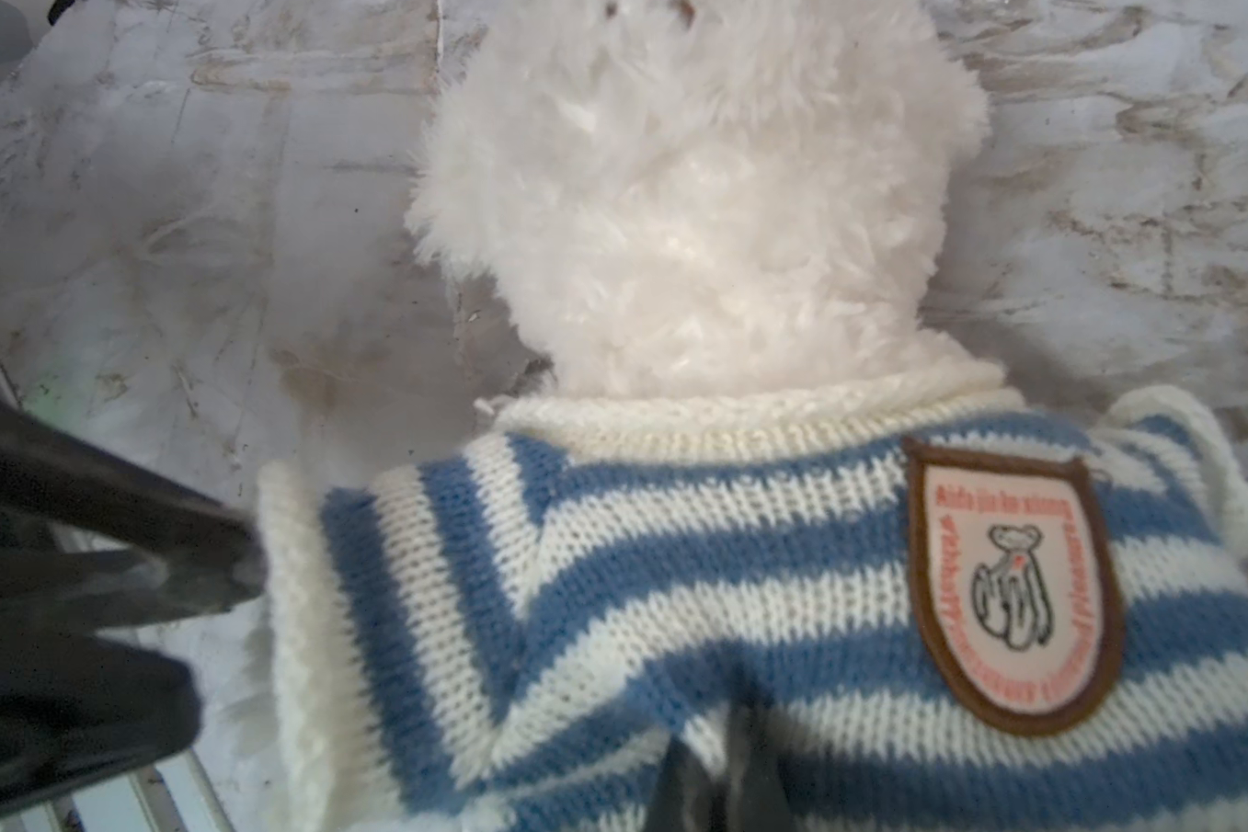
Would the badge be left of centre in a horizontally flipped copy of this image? Yes.
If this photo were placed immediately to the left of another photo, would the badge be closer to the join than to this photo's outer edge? Yes.
